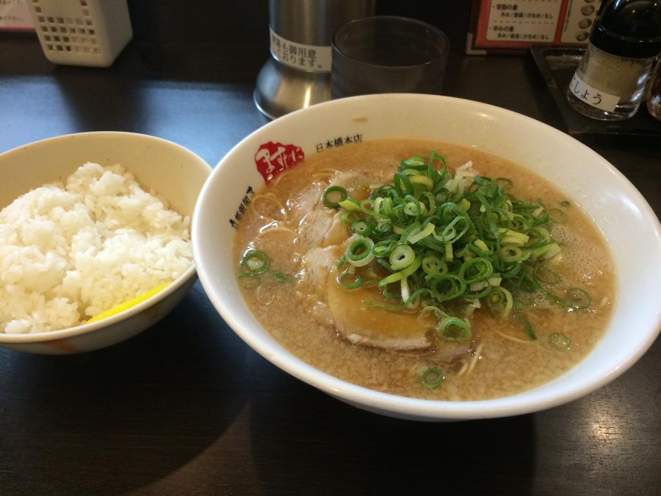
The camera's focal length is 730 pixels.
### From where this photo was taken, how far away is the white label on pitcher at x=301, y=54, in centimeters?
47.8 cm

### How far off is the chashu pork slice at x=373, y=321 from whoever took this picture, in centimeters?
32.0 cm

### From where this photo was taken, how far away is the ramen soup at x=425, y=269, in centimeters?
32.1 cm

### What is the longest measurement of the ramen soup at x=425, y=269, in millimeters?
175 mm

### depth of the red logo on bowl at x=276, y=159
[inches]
15.1 in

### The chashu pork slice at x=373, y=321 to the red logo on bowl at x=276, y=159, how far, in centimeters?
11.2 cm

